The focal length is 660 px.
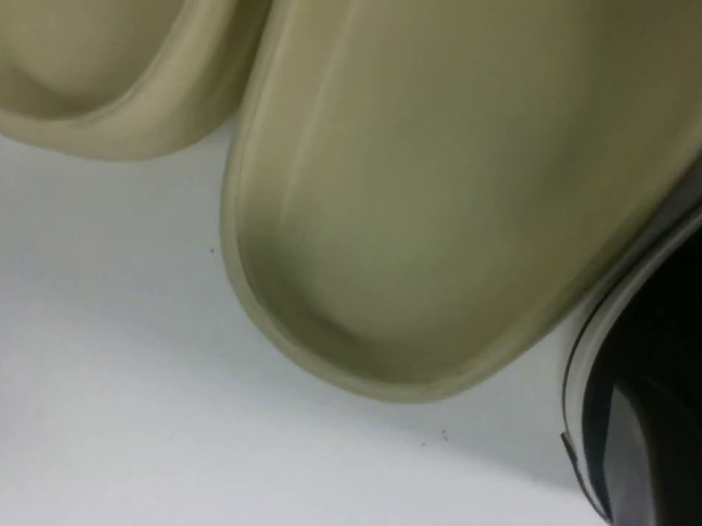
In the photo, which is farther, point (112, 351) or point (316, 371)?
point (112, 351)

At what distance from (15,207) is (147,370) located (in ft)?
0.17

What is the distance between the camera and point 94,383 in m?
0.17

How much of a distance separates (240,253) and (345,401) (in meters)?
0.05

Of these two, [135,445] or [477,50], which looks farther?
[135,445]

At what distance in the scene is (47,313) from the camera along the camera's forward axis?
17.2cm

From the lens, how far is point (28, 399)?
0.18 meters

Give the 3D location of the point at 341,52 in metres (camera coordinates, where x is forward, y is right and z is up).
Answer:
(0.139, -0.002, 0.044)

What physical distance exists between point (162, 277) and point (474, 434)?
86mm

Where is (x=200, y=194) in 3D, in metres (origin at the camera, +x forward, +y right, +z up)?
(0.159, -0.035, 0.016)

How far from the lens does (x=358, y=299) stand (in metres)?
0.15

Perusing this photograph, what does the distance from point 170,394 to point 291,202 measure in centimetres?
6.2

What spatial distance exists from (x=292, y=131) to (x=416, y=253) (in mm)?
37

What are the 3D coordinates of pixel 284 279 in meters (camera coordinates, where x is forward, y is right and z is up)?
(0.149, -0.015, -0.004)

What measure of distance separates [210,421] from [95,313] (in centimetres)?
3.9

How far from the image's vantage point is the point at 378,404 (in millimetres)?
165

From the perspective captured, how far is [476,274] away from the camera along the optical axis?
0.14 m

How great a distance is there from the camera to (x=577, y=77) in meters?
0.13

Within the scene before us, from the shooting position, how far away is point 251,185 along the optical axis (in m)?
0.14

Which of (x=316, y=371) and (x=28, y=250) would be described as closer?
(x=316, y=371)

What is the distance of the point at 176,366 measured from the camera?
0.17 metres
